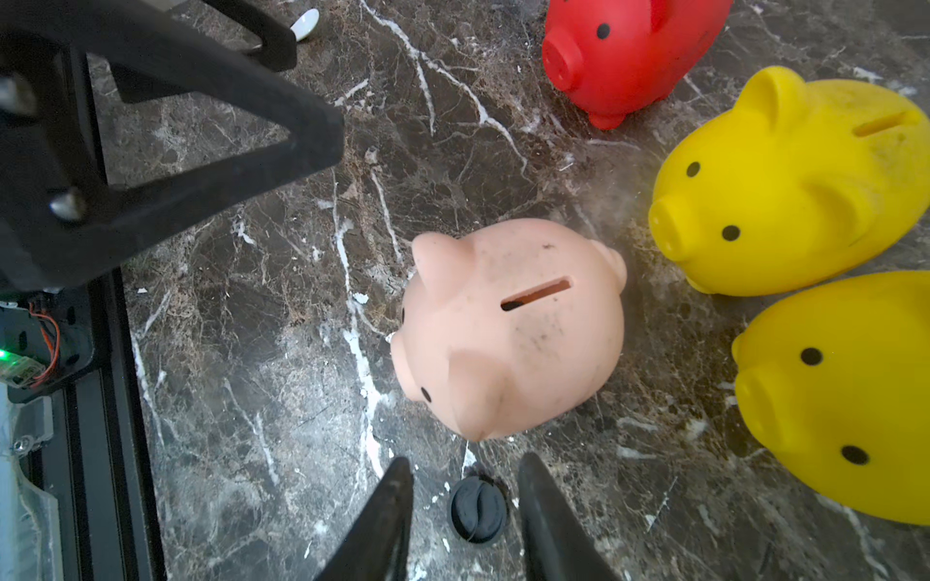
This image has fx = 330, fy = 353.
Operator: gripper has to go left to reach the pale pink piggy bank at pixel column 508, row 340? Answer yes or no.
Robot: no
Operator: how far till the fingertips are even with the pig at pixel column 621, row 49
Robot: Roughly 174 mm ahead of the tips.
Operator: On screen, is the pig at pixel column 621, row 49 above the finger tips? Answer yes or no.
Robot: Yes.
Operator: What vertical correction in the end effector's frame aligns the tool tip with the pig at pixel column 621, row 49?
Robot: Shift 121 mm up.
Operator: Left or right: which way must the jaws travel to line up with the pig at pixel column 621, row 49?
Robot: Going by the photo, right.
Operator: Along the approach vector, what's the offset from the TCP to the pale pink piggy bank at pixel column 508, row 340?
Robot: About 43 mm.
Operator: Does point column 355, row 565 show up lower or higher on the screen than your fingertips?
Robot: In the camera image, point column 355, row 565 appears lower than the fingertips.
